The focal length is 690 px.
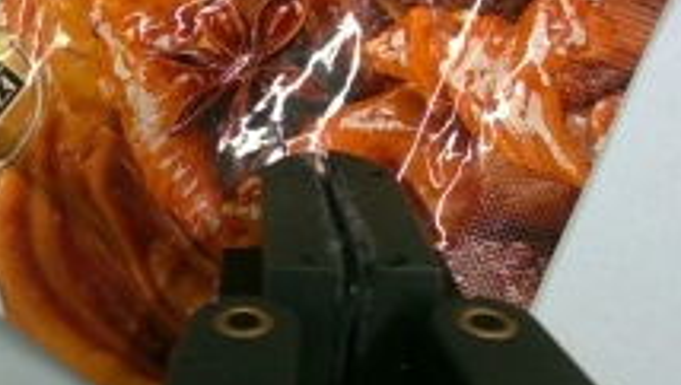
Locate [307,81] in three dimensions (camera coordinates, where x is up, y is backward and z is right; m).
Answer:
(0.019, -0.118, -0.006)

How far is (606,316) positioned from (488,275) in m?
0.022

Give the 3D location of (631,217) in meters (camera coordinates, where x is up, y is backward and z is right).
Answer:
(-0.004, -0.128, 0.051)

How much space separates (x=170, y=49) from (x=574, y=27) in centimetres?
7.4

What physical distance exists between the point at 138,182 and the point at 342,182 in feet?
0.118

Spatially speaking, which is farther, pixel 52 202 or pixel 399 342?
pixel 52 202

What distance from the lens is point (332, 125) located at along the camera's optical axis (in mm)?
118

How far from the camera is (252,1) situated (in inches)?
4.68

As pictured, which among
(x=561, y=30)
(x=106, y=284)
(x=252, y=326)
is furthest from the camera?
(x=561, y=30)

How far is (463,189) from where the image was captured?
4.69 inches

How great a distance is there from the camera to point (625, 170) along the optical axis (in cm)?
13.2

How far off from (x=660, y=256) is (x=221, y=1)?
8.8 cm

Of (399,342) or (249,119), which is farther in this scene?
(249,119)

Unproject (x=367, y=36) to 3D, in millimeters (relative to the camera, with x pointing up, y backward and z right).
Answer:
(27, -121, 4)

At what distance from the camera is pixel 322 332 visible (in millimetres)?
76

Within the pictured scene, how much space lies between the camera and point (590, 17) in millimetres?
133

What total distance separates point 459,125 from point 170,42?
0.051 metres

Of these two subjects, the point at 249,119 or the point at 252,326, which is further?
the point at 249,119

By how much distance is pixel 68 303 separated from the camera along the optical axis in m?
0.103

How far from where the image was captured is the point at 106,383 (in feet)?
0.333

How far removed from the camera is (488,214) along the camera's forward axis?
119mm

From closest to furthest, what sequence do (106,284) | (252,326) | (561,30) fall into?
(252,326) < (106,284) < (561,30)

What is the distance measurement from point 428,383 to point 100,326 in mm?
55
